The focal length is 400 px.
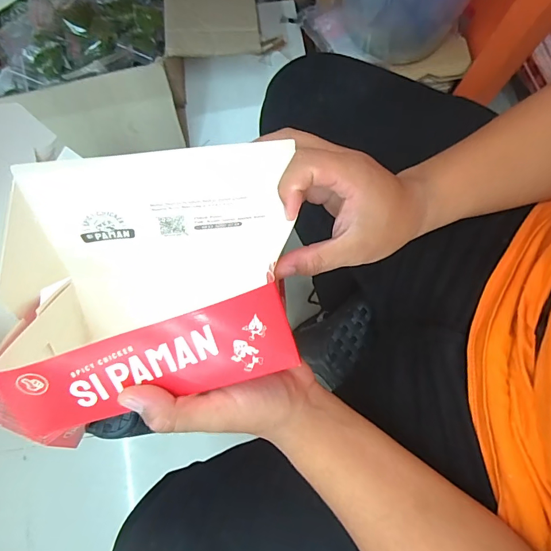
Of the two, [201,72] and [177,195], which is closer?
[177,195]

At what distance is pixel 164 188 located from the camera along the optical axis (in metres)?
0.273

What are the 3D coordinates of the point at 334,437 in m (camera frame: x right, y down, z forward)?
(0.041, 0.114, 0.282)

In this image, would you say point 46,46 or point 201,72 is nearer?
point 46,46

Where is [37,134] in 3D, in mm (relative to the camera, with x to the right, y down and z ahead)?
(-251, -149, 415)

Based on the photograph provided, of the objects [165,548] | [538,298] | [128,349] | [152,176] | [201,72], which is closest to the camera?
[128,349]

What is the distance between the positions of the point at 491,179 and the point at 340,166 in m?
0.136

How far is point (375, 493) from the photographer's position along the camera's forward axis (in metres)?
0.269

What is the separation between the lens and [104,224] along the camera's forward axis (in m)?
0.286

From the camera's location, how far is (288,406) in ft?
0.900

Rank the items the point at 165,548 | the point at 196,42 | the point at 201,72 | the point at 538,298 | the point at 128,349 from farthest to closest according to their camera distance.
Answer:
the point at 201,72, the point at 196,42, the point at 165,548, the point at 538,298, the point at 128,349

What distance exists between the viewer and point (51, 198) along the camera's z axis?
25.6cm

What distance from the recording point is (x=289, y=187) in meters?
0.262

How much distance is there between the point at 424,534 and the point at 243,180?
0.264 meters

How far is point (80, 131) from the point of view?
0.686m

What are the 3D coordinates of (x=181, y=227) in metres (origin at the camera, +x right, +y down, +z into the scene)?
(-0.073, -0.037, 0.305)

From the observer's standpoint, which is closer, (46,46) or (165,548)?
(165,548)

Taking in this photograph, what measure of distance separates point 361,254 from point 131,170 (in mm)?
171

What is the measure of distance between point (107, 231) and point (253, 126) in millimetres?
539

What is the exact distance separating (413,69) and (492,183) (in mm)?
519

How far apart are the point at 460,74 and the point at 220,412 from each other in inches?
29.77

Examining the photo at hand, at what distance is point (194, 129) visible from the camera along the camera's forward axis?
2.484 feet

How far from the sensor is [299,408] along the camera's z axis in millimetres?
280
